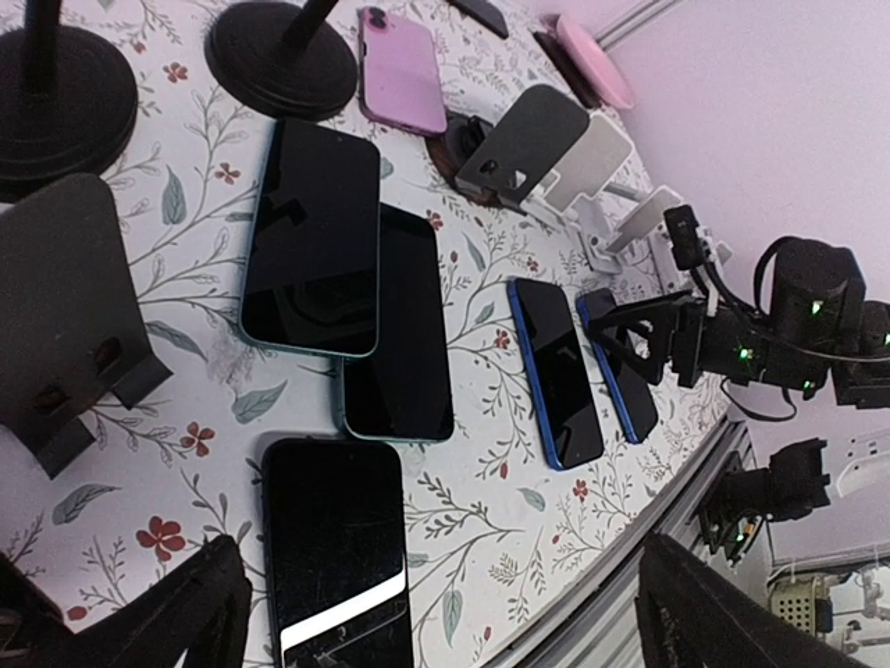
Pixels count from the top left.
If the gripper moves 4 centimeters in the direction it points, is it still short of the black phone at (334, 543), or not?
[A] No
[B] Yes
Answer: B
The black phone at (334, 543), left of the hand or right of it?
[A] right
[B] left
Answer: B
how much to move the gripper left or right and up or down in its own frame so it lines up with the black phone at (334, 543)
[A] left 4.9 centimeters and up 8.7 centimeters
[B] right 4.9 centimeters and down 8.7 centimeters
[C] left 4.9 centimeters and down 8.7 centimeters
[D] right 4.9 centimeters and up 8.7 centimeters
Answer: C
